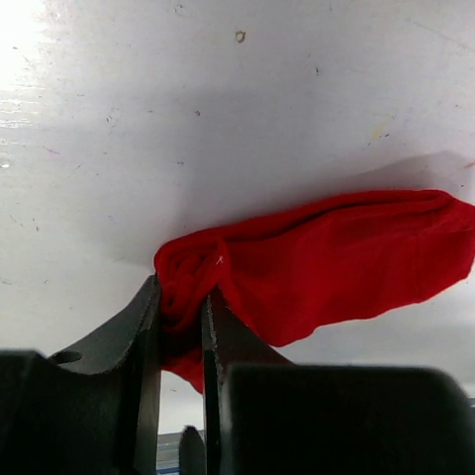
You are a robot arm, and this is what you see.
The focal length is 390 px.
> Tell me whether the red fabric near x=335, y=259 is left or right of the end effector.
right
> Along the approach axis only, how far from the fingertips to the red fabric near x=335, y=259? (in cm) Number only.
1.2
